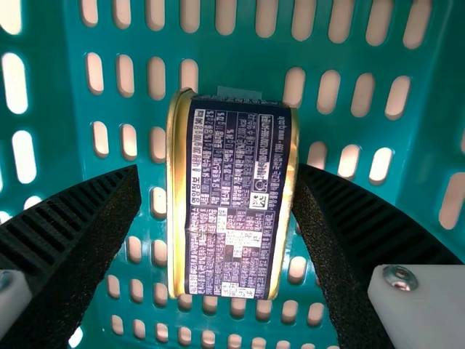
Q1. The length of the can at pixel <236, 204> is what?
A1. ~3.6 inches

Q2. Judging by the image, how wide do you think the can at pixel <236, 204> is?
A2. ~2.1 inches

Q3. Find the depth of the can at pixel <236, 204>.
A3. ~4.6 inches

